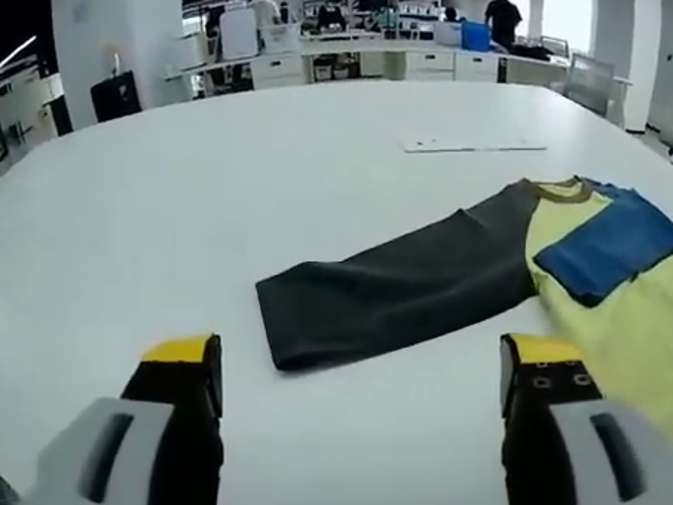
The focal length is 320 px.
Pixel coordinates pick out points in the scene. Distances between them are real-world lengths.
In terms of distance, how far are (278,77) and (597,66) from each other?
2.744m

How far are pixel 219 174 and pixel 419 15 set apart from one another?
18.439ft

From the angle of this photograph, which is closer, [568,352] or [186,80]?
[568,352]

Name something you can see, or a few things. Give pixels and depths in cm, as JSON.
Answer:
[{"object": "thin pale strip", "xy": [474, 146], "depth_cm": 50.3}]

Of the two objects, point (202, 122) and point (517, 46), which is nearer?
point (202, 122)

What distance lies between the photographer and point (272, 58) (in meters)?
1.921

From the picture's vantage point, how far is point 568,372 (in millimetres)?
72

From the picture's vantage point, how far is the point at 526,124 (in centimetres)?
58.7

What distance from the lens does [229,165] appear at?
1.736 ft

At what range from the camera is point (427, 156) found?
1.608 feet

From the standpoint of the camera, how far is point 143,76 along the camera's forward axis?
1831 mm

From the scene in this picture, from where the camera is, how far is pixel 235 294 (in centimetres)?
30.3

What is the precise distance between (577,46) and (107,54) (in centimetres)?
599.5

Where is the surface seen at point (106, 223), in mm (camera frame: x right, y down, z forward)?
(-389, -33, 424)

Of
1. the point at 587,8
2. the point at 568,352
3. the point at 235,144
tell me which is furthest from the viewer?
the point at 587,8

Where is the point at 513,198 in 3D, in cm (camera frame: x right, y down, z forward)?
(23.6, -6.7, 36.8)

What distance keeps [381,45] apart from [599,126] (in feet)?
6.846

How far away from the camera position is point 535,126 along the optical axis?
0.577m
